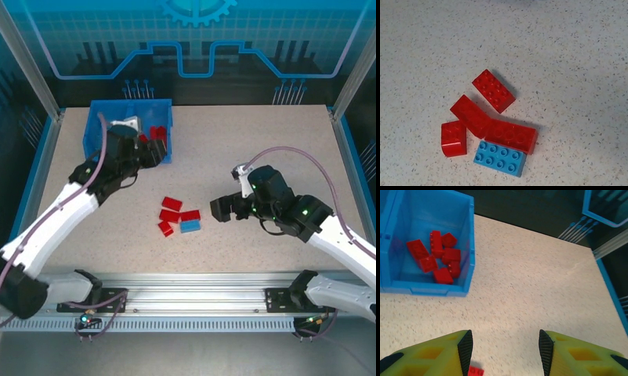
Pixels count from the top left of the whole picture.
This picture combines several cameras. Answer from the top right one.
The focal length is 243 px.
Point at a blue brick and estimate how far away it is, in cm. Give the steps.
Position in the image: (500, 158)
Endpoints: (477, 150), (524, 166)
Size in pixels = √((524 − 477)² + (166 − 150)²) = 50 px
Real size ≈ 6.6 cm
Depth = focal length × real size / size in pixels = 243 × 6.6 / 50 = 32.1 cm
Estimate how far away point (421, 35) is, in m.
0.461
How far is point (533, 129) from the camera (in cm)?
30.8
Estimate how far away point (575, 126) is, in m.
0.315
